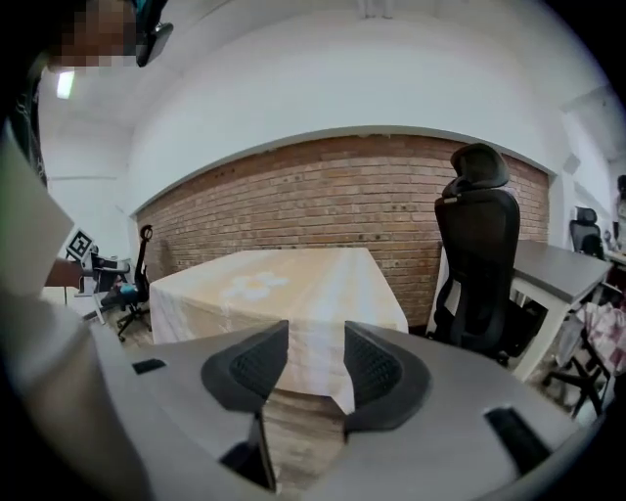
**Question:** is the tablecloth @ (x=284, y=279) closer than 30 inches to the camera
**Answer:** Yep.

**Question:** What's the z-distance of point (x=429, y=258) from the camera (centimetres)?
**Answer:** 84.8 centimetres.

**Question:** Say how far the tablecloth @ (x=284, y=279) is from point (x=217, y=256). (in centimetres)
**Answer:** 111.2 centimetres.

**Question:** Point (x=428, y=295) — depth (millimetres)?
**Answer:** 896 millimetres.

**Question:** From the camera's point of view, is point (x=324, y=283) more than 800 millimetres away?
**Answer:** Nope.

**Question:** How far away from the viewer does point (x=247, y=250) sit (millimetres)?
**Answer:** 1112 millimetres.

